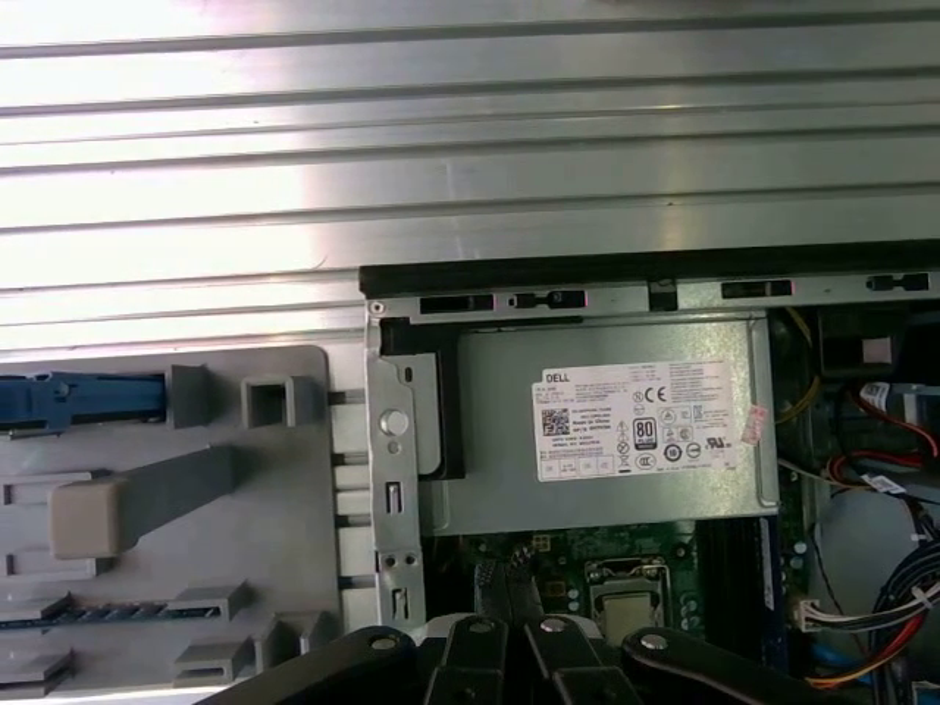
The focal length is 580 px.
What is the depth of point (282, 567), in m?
0.368
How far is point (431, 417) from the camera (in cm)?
20.9
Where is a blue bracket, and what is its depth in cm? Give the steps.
Pixel: (47, 403)
Opposite edges: (82, 373), (82, 422)
Size in pixels = 422 - 373 = 49 px
Real size: about 2.2 cm
Depth = focal length * real size / size in pixels = 580 * 2.2 / 49 = 26.0 cm
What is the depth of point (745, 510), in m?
0.222
